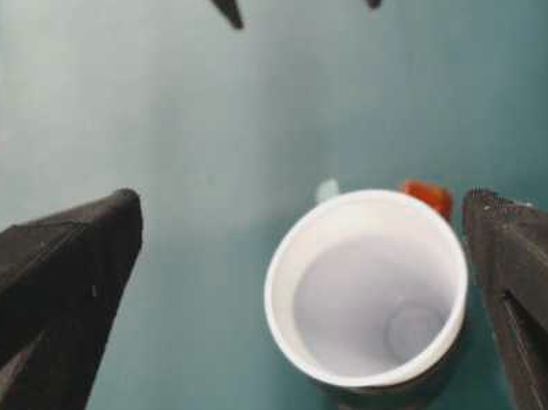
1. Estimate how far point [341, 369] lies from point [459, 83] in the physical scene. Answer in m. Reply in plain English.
The real-world distance between point [459, 83] and point [341, 369] is approximately 0.191 metres.
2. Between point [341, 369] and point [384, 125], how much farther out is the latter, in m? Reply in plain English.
The distance from the camera to point [384, 125] minus the distance to point [341, 369] comes out to 0.110 metres.
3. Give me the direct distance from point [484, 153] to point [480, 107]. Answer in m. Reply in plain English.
Going straight from point [484, 153] to point [480, 107] covers 0.028 metres.
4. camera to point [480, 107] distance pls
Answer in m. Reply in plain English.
The range from the camera to point [480, 107] is 0.462 metres.
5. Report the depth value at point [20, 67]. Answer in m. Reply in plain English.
The camera depth at point [20, 67] is 0.513 metres.
